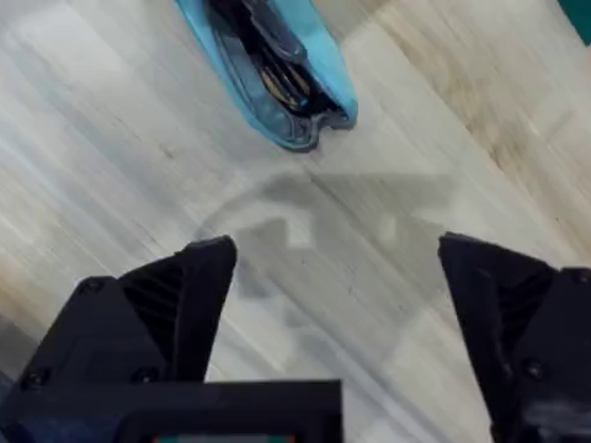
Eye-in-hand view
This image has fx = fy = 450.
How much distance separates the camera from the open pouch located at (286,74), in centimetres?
approximately 35.2 centimetres
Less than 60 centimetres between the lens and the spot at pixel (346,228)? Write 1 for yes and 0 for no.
1
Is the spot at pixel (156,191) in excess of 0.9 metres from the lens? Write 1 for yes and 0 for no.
0
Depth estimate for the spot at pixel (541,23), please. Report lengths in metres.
approximately 0.390 metres
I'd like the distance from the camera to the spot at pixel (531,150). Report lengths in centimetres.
approximately 40.5 centimetres
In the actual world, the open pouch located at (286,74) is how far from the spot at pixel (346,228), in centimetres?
approximately 14.5 centimetres
